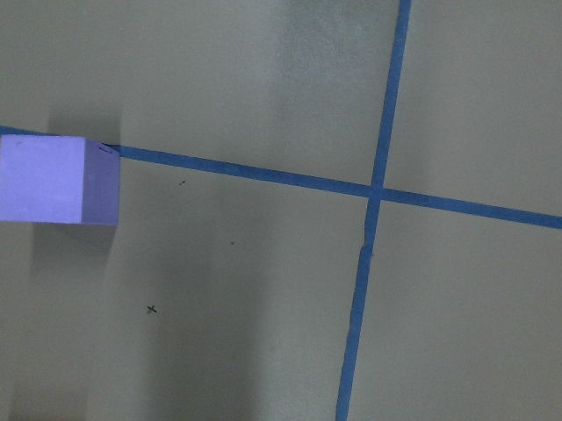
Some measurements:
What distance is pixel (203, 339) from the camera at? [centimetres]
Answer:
32.9
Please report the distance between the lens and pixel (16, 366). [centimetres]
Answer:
32.7
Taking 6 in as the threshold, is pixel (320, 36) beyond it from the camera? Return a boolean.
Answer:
True
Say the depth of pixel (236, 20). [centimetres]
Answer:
34.1
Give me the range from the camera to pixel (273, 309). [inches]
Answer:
13.0
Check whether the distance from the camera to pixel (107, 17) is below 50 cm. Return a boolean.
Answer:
True
